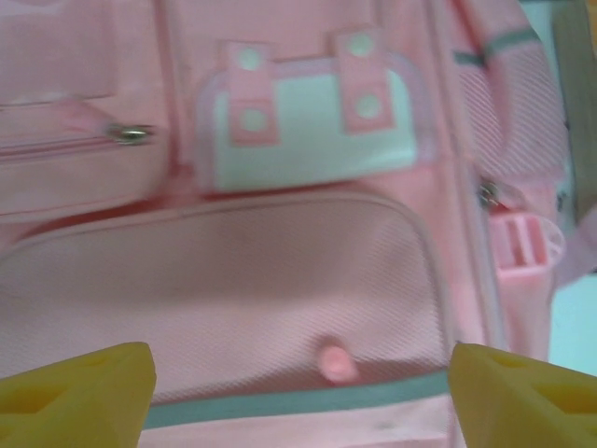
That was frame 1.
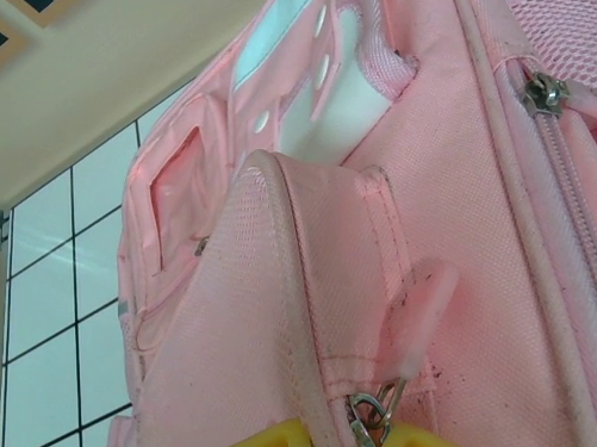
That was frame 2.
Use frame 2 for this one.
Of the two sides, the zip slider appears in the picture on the right.
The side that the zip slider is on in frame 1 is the left.
